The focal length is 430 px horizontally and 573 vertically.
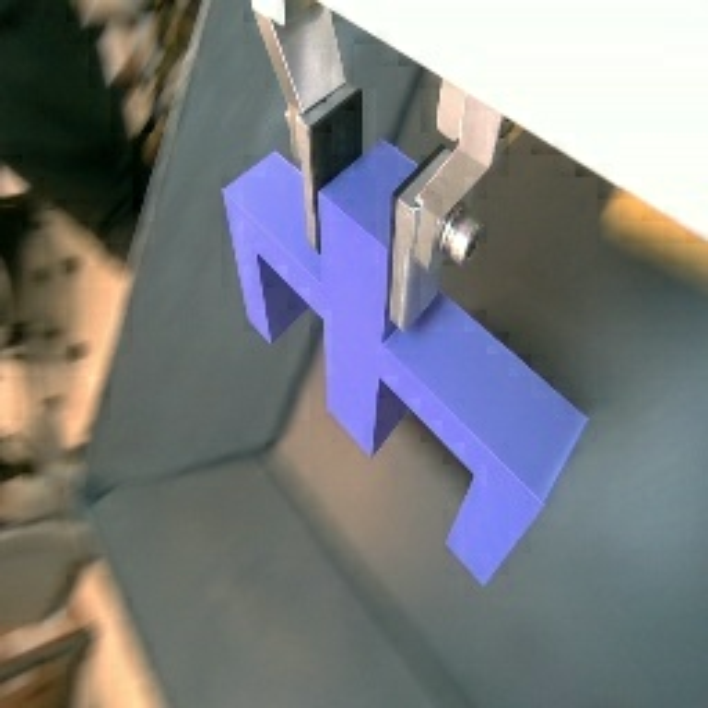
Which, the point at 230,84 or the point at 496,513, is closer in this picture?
the point at 496,513

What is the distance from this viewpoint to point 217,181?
46.4cm

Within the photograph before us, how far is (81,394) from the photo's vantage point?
7.296 feet

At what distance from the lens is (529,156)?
39.2 cm

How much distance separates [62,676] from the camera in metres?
1.638

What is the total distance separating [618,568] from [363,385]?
297 millimetres

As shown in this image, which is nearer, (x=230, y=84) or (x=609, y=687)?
(x=609, y=687)

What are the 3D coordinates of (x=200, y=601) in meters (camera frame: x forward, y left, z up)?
(0.467, 0.159, -0.203)

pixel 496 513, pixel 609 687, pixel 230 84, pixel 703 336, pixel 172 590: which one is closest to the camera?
pixel 496 513

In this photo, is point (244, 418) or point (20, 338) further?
point (20, 338)

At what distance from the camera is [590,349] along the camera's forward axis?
1.176ft

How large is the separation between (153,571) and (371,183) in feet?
1.547

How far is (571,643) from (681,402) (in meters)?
0.171

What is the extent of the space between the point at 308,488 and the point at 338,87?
1.399 feet

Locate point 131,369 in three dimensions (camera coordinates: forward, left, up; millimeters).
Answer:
(506, 253, -14)

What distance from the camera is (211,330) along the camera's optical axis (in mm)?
503

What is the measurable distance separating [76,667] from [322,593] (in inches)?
61.21

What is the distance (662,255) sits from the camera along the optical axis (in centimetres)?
33.4

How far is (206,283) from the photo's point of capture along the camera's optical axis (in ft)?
1.607

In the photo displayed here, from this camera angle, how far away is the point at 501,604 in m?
0.389

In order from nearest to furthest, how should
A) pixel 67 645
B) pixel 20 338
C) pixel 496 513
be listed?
pixel 496 513 < pixel 67 645 < pixel 20 338

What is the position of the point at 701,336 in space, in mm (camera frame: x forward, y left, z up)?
(319, -265, 10)

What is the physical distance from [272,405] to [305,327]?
8.4cm
